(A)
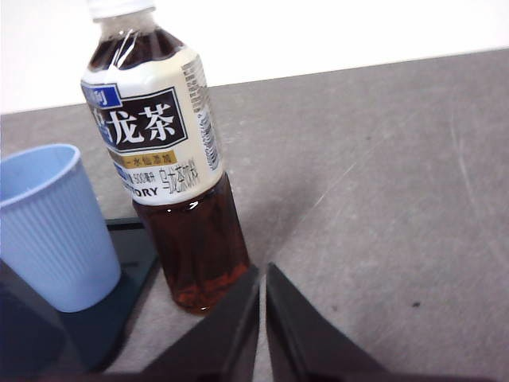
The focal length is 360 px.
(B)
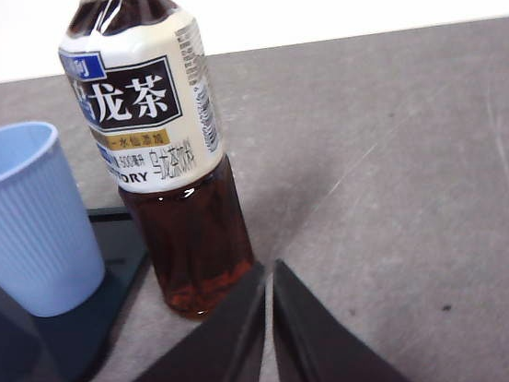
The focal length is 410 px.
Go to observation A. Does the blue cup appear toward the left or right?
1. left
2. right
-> 1
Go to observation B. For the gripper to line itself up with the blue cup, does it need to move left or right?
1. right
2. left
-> 2
